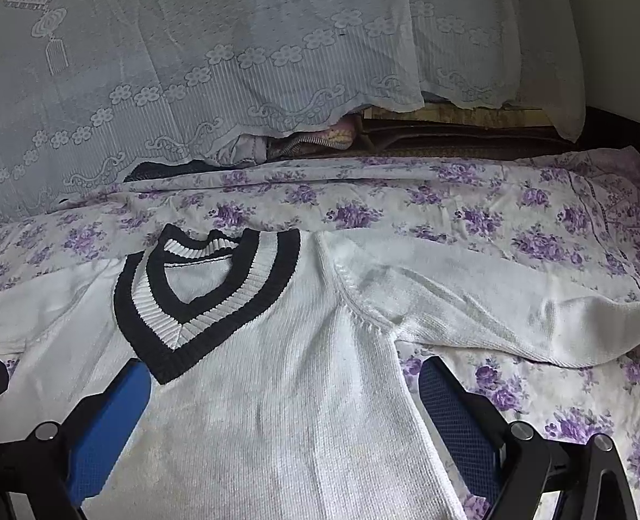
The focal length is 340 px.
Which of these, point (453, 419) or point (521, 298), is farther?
point (521, 298)

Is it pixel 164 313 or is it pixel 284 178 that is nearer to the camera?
pixel 164 313

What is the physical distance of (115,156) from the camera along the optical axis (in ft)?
1.875

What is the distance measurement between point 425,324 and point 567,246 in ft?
0.808

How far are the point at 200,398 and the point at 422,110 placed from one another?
57.0cm

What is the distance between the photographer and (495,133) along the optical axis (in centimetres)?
56.4

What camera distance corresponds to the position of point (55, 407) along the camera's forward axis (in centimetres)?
18.2

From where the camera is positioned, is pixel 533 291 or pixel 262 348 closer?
pixel 262 348

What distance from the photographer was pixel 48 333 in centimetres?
25.2

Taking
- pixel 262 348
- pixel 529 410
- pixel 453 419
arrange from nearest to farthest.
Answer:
pixel 453 419 → pixel 529 410 → pixel 262 348

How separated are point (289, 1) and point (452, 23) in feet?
0.934

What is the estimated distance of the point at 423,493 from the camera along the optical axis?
140mm

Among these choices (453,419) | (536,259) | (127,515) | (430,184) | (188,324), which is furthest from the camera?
(430,184)

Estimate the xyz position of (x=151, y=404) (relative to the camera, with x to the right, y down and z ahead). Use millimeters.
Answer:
(-114, 100, 194)

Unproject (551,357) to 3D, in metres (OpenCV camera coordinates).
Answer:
(0.183, 0.073, 0.207)

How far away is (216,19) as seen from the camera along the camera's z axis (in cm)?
45.9

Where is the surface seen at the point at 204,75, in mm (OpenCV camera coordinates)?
(-199, -335, 512)

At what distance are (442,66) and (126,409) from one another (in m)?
0.620

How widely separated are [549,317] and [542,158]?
15.41 inches

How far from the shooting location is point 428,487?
0.142 meters

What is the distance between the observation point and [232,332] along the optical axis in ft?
0.839

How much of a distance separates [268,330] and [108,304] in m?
0.187

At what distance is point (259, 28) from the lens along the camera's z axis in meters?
0.466
